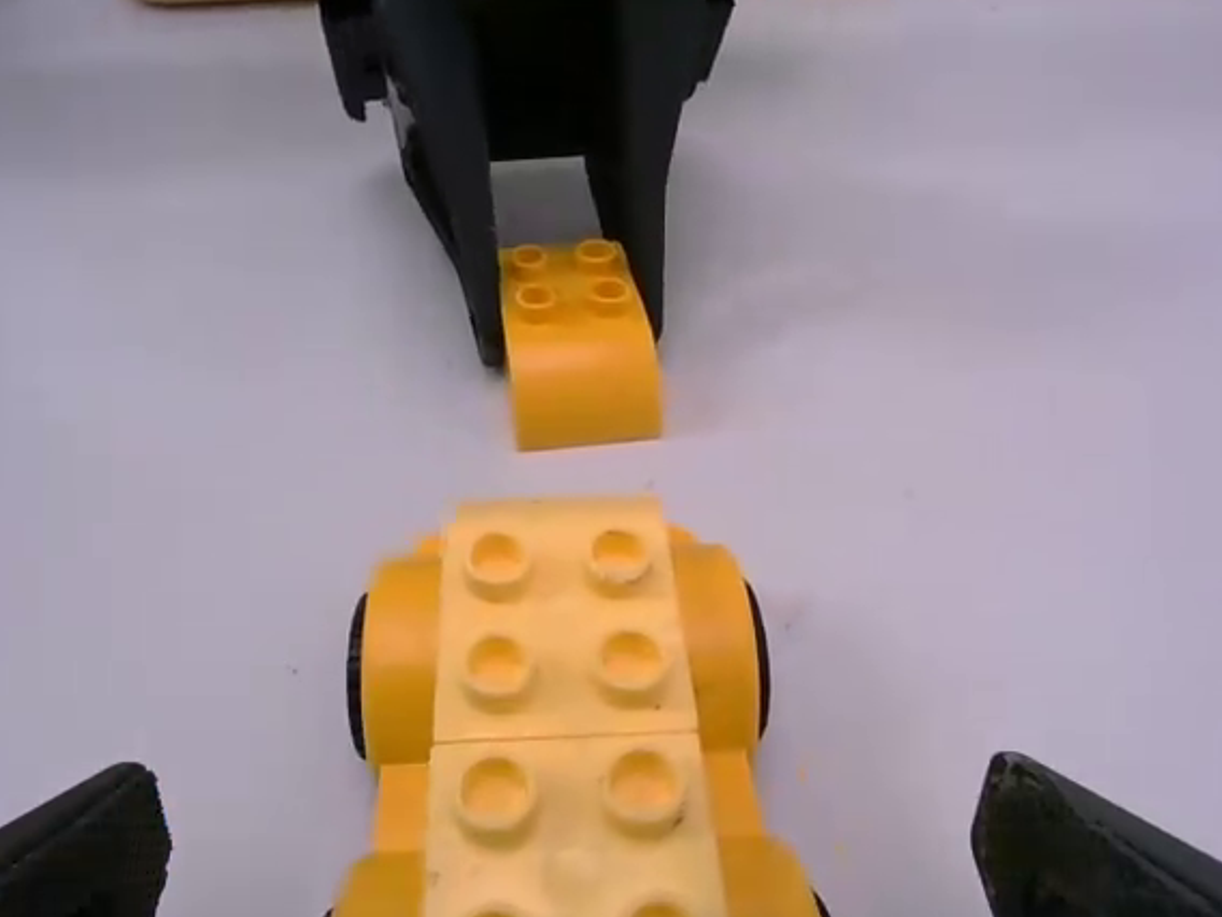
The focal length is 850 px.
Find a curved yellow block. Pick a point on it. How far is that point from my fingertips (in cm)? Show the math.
Where the fingertips would meet: at (568, 808), depth ≈ 9.5 cm
Curved yellow block: at (581, 343), depth ≈ 18.2 cm
Forward = object depth - fingertip depth = 18.2 - 9.5 = 8.7 cm
Right of the fingertips ≈ 0.4 cm
Down from the fingertips ≈ -6.8 cm
Total distance = √(forward² + right² + down²) = √(8.7² + 0.4² + (-6.8)²) = 11.0 cm
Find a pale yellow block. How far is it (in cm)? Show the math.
Location: (562, 629)
Opposite edges: (443, 623), (679, 612)
Apparent size = √((679 - 443)² + (623 - 612)²) = 236 px
True size ≈ 3.1 cm
Depth = focal length · true size / apparent size = 850 · 3.1 / 236 = 11.2 cm
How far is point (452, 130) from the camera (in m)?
0.182
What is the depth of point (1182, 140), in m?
0.292
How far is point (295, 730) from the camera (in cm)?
14.3
